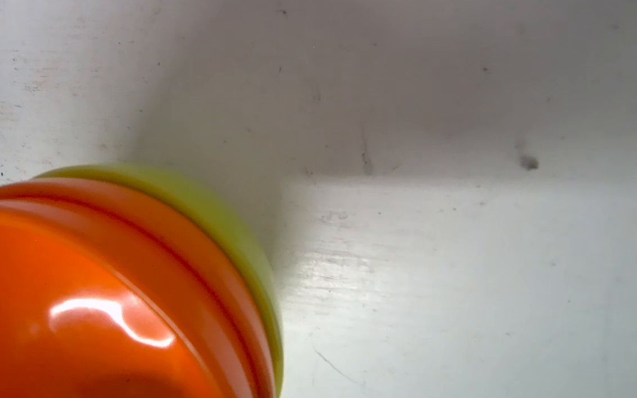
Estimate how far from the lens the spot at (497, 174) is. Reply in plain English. The spot at (497, 174) sits about 15.0 centimetres away.
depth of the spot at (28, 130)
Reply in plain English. The camera is 15.5 centimetres from the spot at (28, 130).
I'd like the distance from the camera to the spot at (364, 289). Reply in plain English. It's 16.7 centimetres away.
